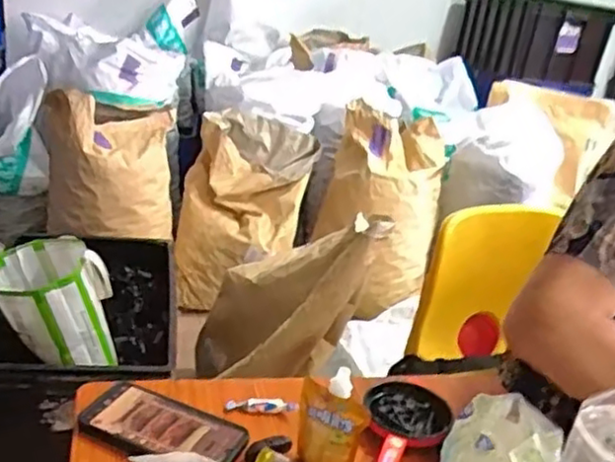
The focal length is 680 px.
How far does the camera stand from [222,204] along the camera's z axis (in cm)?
216.8

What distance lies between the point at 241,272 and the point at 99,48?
1064 millimetres

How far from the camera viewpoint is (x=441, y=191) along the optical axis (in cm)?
222.3

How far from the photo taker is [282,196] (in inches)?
86.03

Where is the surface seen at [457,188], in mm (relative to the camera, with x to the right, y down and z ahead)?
(470, -129, 2219)

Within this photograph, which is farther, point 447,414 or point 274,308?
point 274,308

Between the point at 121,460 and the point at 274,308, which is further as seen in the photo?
the point at 274,308

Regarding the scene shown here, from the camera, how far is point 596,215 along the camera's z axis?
0.699m

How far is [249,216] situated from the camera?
6.988 ft

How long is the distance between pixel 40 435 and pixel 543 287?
107.5cm

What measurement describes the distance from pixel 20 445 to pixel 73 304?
36.9 centimetres

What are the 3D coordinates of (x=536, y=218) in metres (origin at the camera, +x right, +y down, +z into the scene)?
(0.370, -0.016, 1.143)

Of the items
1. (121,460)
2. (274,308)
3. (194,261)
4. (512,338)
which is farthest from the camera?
(194,261)

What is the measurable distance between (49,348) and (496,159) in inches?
57.44

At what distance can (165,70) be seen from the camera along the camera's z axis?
7.868ft

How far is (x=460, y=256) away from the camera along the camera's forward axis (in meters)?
1.144

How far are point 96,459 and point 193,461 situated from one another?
0.370ft

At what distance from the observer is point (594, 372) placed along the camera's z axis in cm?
64.8

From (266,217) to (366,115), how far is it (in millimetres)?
437

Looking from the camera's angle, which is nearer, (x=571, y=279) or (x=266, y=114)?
(x=571, y=279)

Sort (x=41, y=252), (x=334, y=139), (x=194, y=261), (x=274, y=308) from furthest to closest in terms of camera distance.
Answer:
(x=334, y=139) → (x=194, y=261) → (x=274, y=308) → (x=41, y=252)

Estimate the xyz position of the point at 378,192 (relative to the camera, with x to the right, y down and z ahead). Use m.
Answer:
(0.205, -0.106, 2.046)

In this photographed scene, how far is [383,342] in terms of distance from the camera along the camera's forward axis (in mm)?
1791
